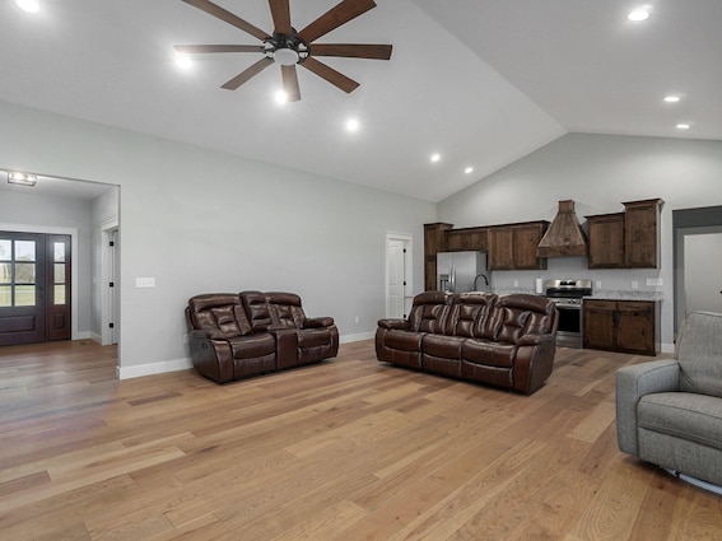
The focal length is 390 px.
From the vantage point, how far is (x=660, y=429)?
2.45 m

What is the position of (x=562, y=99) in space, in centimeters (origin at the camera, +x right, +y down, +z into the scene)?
(274, -233, 543)

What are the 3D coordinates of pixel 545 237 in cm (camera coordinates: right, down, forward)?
(336, -61, 723)

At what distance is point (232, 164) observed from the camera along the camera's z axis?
220 inches

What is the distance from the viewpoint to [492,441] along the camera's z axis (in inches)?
117

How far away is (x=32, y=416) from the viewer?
3347mm

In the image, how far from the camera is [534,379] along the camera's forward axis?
13.5 ft

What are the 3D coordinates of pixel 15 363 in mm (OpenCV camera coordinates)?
(-4943, 1329, 5377)

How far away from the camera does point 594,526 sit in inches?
78.4

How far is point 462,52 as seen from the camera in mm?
4407

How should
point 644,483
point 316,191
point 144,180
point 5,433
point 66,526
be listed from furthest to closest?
point 316,191, point 144,180, point 5,433, point 644,483, point 66,526

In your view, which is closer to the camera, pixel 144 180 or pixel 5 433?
pixel 5 433

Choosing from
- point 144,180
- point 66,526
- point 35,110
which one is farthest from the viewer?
point 144,180

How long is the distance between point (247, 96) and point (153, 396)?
3431 mm

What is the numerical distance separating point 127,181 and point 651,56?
5.65 meters

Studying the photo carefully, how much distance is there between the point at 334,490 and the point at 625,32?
14.0 feet

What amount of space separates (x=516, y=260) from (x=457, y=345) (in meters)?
3.87

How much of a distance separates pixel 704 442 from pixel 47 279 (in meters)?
9.30

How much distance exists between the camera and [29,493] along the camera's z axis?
2.19m

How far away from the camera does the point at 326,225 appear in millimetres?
6883

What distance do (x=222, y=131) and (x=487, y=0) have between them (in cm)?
337

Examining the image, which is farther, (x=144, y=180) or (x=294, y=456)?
(x=144, y=180)

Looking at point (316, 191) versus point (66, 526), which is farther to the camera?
point (316, 191)
